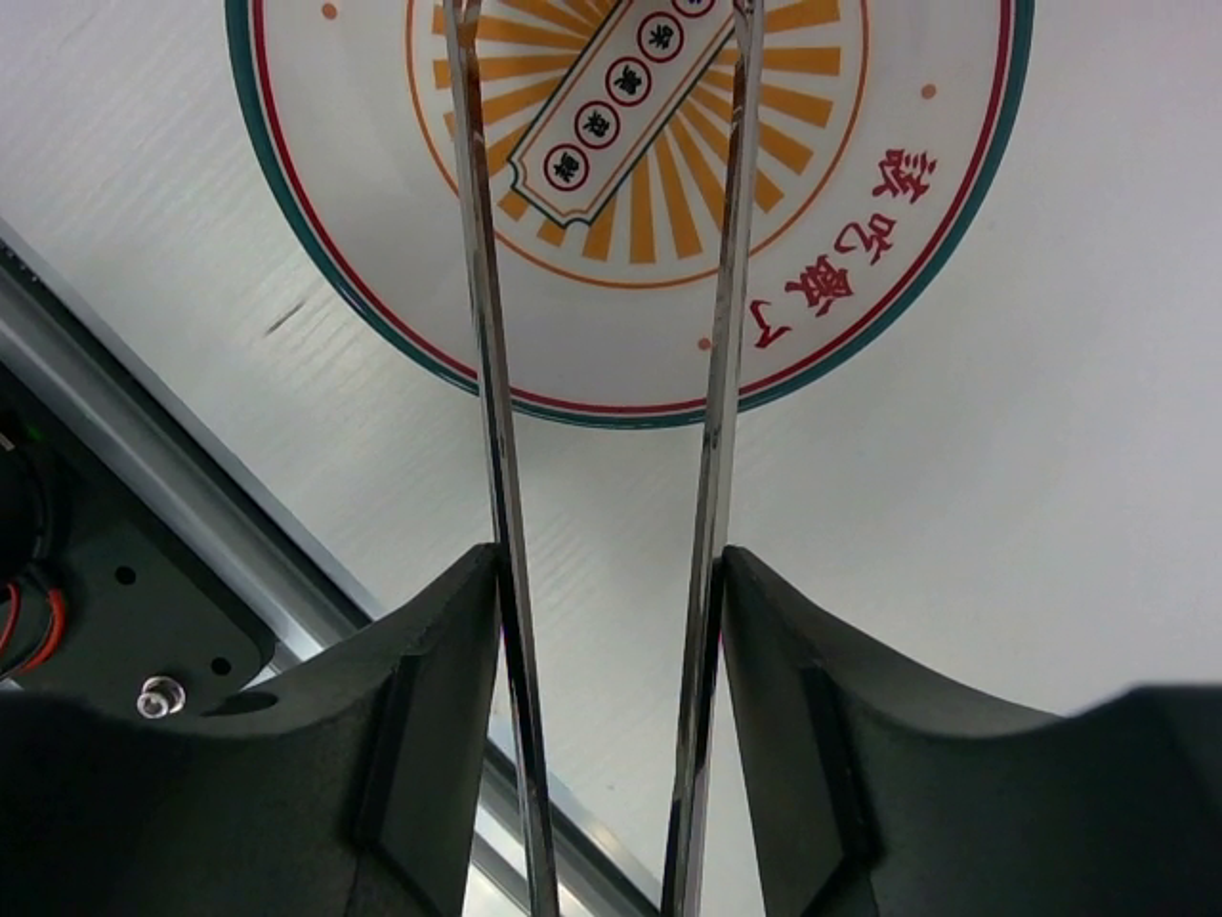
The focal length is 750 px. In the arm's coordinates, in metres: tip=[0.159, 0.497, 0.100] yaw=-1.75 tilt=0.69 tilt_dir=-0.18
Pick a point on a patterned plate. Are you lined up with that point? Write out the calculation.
Patterned plate: pixel (860, 287)
Going straight down, the gripper lands at: (614, 480)
Error right in the image ≈ 0.069 m
Error up in the image ≈ 0.056 m
Image right, in the arm's axes = (cos(yaw), sin(yaw)) = (cos(-1.75), sin(-1.75)) = (-0.178, -0.984)
Image up, in the arm's axes = (-sin(yaw), cos(yaw)) = (0.984, -0.178)
Move = error right × image right + error up × image up = 0.069 × (-0.178, -0.984) + 0.056 × (0.984, -0.178) = (0.043, -0.078) m
Target = tip + move = (0.159, 0.497) + (0.043, -0.078) = (0.202, 0.419) m
Distance to move = √(0.043² + (-0.078)²) = 0.089 m
Lined up (within 0.02 m)? 0.089 ≥ 0.02, so no
